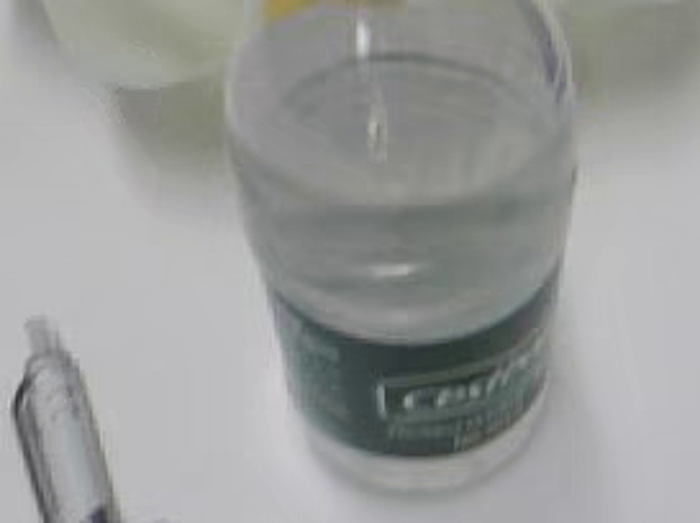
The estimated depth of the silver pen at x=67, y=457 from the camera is 28.1 cm.
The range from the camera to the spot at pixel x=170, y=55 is 31.3 cm.
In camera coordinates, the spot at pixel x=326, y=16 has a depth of 17.3 cm.
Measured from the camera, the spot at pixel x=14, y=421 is 28.8 cm away.
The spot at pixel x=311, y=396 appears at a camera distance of 23.6 cm.
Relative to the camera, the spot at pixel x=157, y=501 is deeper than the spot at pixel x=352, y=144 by 9.5 cm.
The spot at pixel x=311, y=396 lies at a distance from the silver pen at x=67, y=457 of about 7.2 cm.
